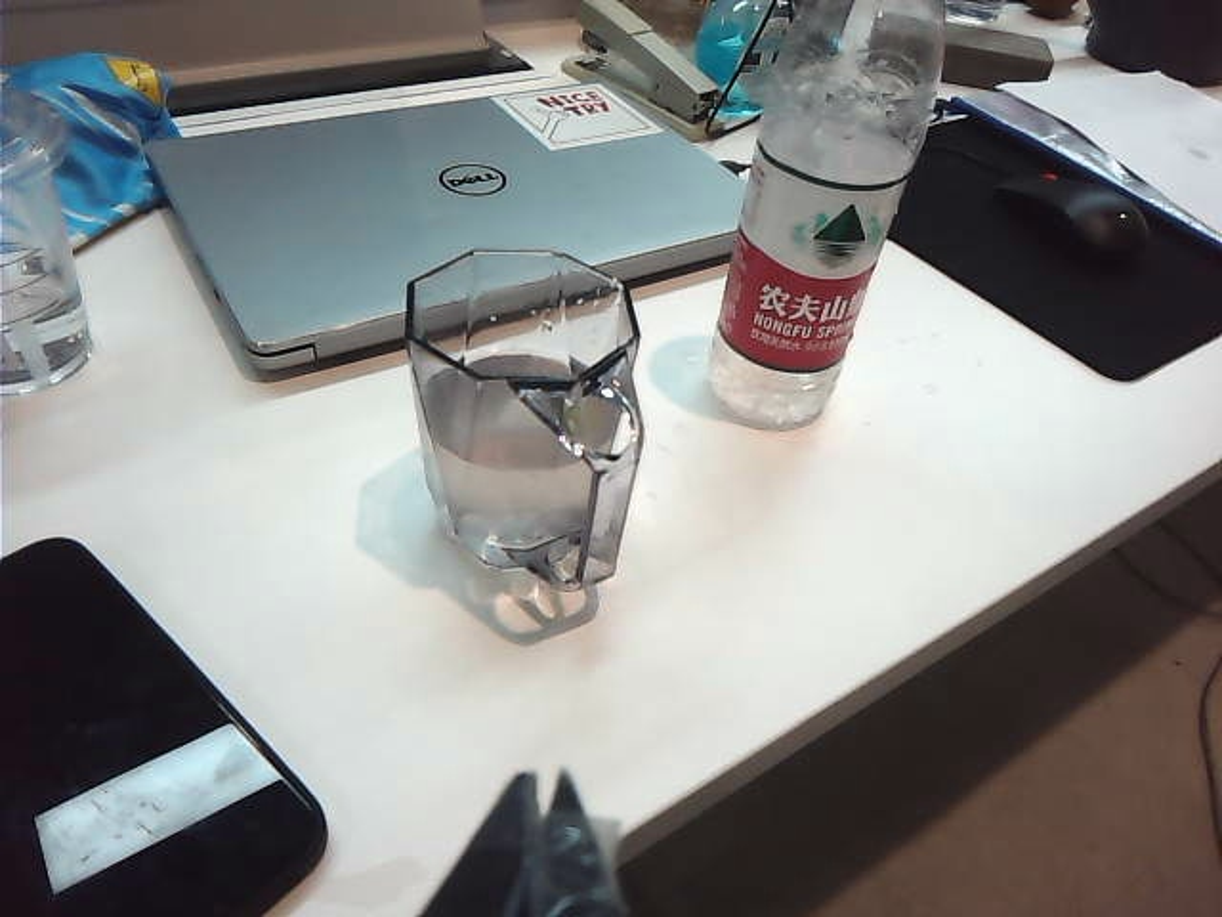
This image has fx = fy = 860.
Sorting objects by depth in ascending order, with depth measured from the camera, which comes last, the mouse or the bottle @ (860, 65)?
the mouse

If a zoomed-in crop is centered on the mouse and I want it on the silver laptop instead, which way do I slide the crop, right or left?
left

If your gaze crosses the photo side to side and lands on the silver laptop later than the mouse, which edge is it heading toward, right or left?
left

